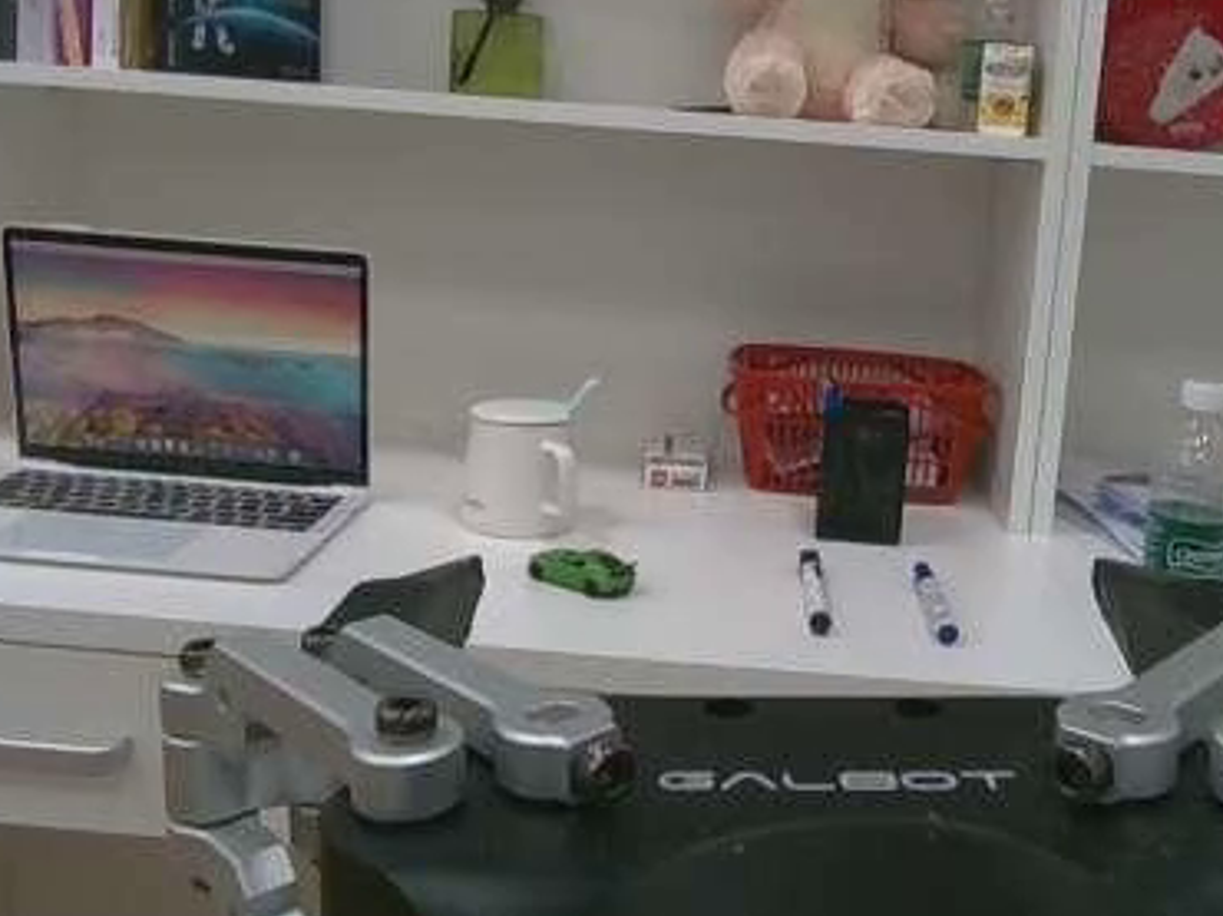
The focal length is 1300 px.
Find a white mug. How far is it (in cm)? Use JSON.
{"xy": [520, 458], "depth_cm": 101.2}
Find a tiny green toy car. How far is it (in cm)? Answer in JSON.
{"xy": [593, 573], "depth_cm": 90.3}
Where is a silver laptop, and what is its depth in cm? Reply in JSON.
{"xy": [190, 375], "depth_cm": 105.8}
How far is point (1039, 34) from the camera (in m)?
1.168
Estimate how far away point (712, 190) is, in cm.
134.5
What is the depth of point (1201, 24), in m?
1.244
